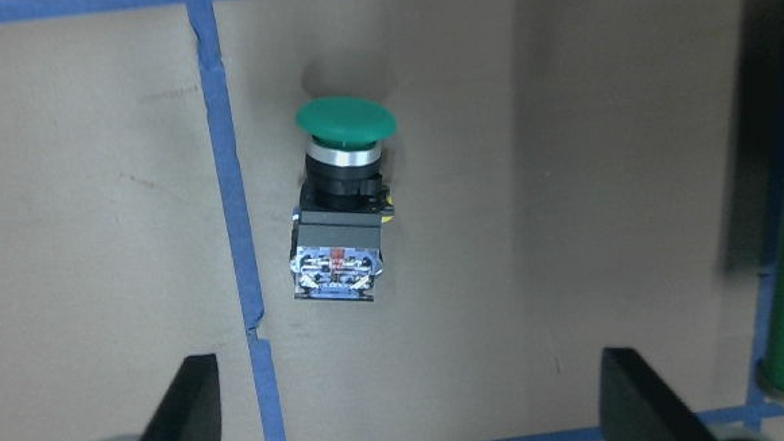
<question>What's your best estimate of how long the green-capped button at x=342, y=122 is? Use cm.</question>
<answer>3.7 cm</answer>
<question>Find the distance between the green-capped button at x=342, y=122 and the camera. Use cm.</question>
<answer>23.1 cm</answer>
